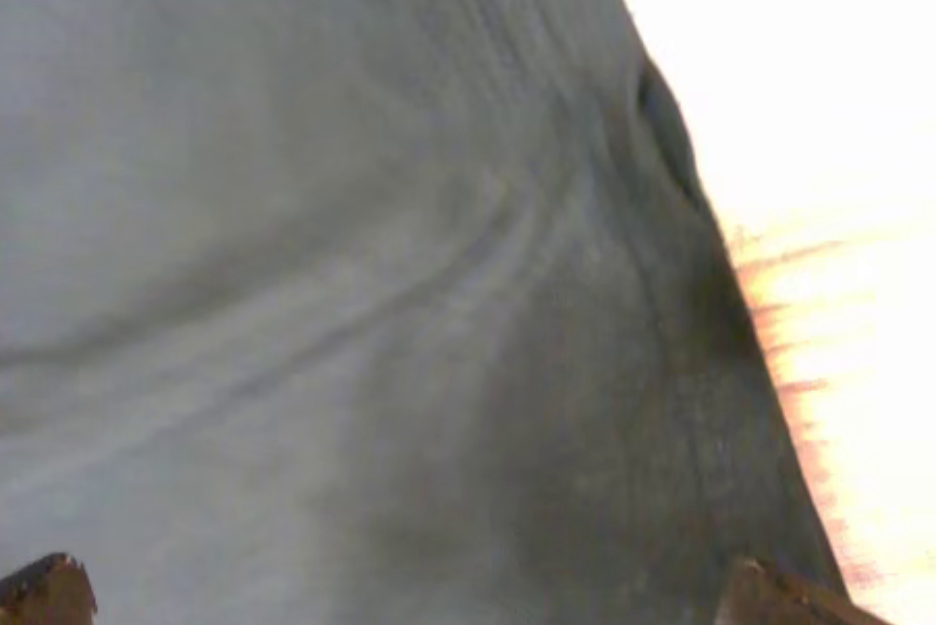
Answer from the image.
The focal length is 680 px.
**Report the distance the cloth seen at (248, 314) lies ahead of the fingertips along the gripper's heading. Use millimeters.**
Roughly 114 mm

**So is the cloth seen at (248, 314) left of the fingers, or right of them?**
Left

